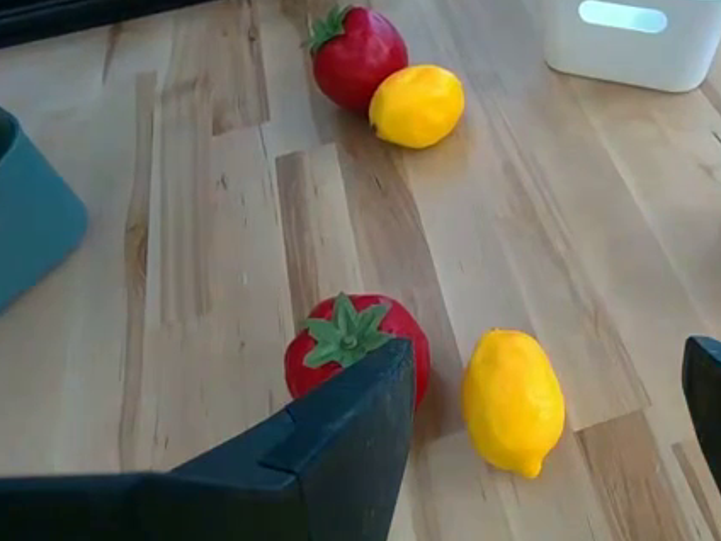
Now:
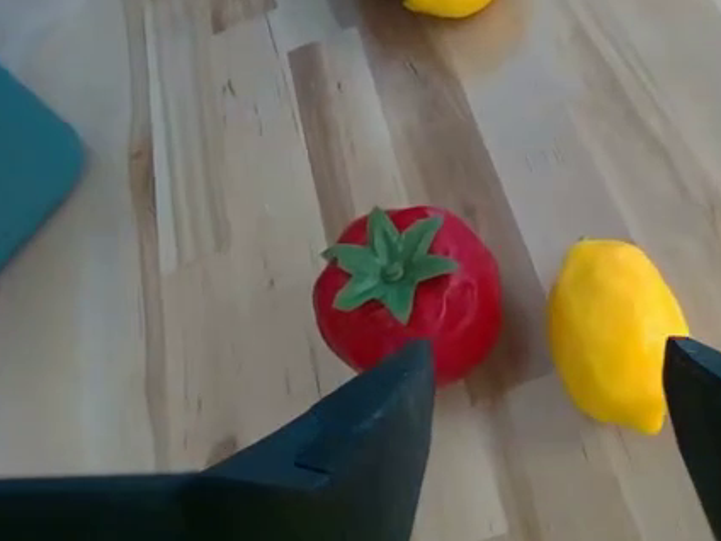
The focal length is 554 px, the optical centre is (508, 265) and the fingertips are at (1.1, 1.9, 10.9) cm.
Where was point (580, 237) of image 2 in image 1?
[492, 327]
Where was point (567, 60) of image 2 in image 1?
[497, 189]
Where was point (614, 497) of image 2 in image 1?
[503, 530]
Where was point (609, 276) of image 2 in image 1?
[507, 356]
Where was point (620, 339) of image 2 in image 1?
[511, 404]
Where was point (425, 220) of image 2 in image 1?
[377, 305]
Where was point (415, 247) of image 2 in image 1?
[368, 325]
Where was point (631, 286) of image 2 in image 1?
[522, 364]
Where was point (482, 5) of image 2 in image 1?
[435, 141]
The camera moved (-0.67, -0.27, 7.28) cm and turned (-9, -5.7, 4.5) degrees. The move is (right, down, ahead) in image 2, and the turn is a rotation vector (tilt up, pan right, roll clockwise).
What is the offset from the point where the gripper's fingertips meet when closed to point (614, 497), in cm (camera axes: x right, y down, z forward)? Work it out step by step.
Same point in image 1: (503, 530)
Lens distortion: small
Without the rotation = (503, 530) rotated by (9, 5.7, -4.5) degrees = (573, 428)
Parallax in y = 428 - 497 = -69 px
Pixels from centre = 428 - 265 = 163 px
Depth = (focal length · move down - pixels from centre · move ahead) / parallax = (554 · (-0.27) - 163 · 7.28) / (-69) = (-149.58 - 1186.64) / (-69) = -1336.22 / (-69) = 19.4 cm
Right of the camera = (x - centre x) · depth / focal length = (614 - 508) · 19.4 / 554 = 3.7 cm
Down from the camera = (y - centre y) · depth / focal length = (497 - 265) · 19.4 / 554 = 8.1 cm
Offset = (right, down, depth) - fingertips = (3.7, 8.1, 19.4) - (1.1, 1.9, 10.9) = (2.6, 6.2, 8.5) cm
Between the fingers? no
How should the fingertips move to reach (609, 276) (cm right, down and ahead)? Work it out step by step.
Same point in image 1: (507, 356)
Lens distortion: small
Without the rotation = (507, 356) rotated by (9, 5.7, -4.5) degrees = (566, 266)
Parallax in x = 566 - 609 = -43 px
Pixels from centre = 566 - 508 = 58 px
Depth = (focal length · move right - pixels from centre · move ahead) / parallax = (554 · (-0.67) - 58 · 7.28) / (-43) = (-371.18 - 422.24) / (-43) = -793.42 / (-43) = 18.5 cm
Right of the camera = (x - centre x) · depth / focal length = (609 - 508) · 18.5 / 554 = 3.4 cm
Down from the camera = (y - centre y) · depth / focal length = (276 - 265) · 18.5 / 554 = 0.4 cm
Offset = (right, down, depth) - fingertips = (3.4, 0.4, 18.5) - (1.1, 1.9, 10.9) = (2.3, -1.5, 7.6) cm
Between the fingers? no
